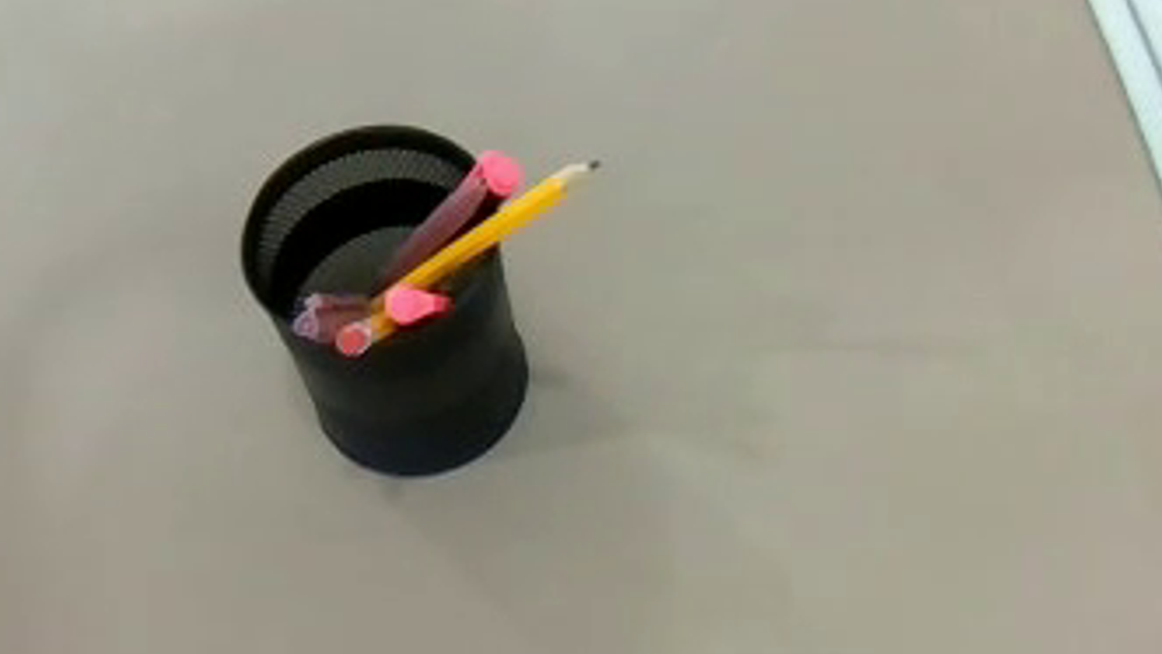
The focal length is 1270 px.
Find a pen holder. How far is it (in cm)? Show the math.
Pixel: (428, 400)
Endpoints: (335, 138), (432, 475)
Apparent span = √((432 - 335)² + (475 - 138)²) = 351 px
Physical span ≈ 12.5 cm
Depth = focal length × physical span / apparent span = 1270 × 12.5 / 351 = 45.2 cm
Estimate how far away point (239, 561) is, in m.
0.46
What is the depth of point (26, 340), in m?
0.51
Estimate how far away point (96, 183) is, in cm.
53.7
